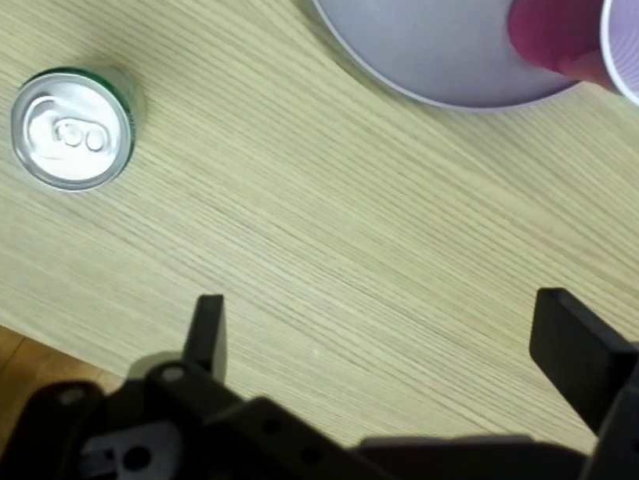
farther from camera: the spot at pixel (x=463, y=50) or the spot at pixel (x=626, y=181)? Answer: spot at pixel (x=626, y=181)
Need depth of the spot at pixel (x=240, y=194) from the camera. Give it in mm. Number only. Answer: 387
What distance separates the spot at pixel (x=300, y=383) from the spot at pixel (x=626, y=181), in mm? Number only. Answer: 282
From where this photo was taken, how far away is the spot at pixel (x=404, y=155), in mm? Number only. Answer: 399
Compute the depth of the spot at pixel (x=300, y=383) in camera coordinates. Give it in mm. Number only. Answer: 449
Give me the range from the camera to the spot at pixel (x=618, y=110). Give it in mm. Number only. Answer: 415
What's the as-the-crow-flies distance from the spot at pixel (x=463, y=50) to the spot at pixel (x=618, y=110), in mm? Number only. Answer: 122
